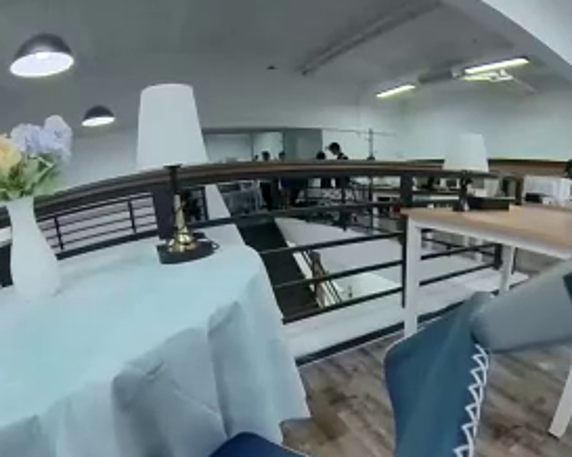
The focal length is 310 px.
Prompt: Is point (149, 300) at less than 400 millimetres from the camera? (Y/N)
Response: N

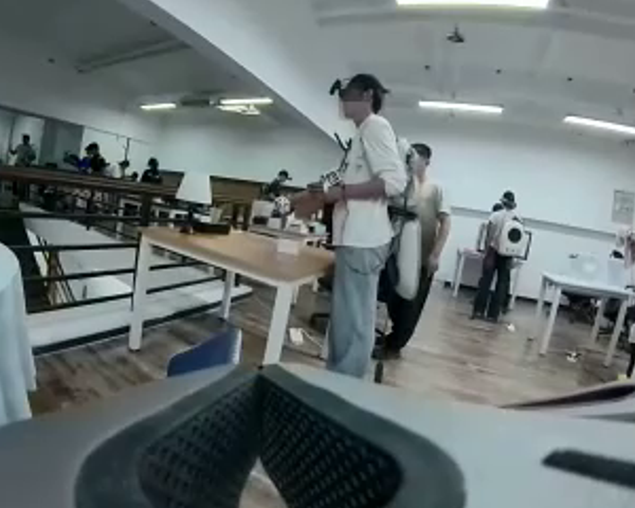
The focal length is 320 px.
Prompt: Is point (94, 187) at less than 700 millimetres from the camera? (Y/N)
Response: N

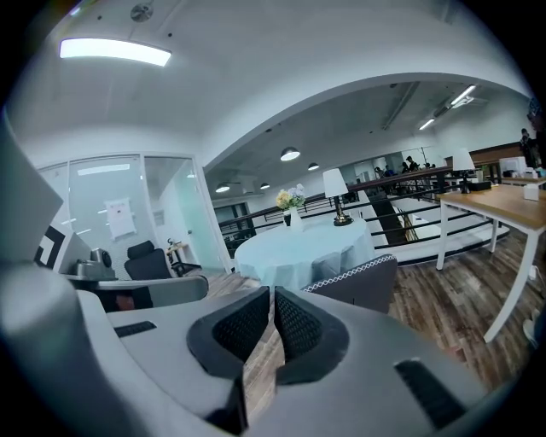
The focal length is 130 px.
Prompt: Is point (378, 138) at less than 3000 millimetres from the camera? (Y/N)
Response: N

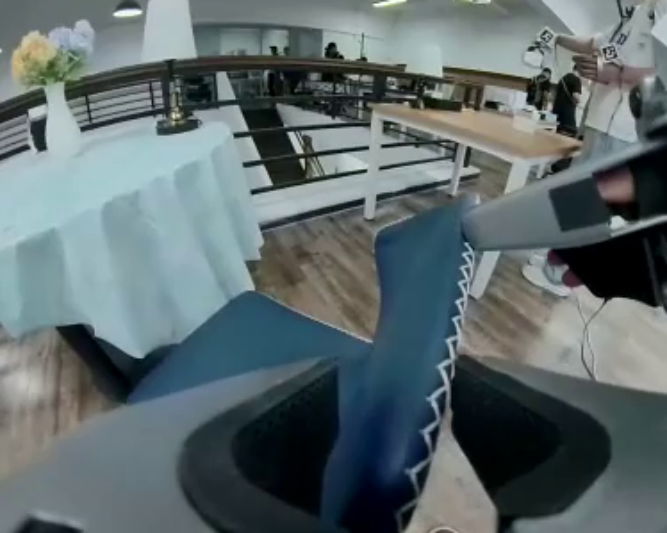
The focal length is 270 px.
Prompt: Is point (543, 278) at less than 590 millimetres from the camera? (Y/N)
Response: N

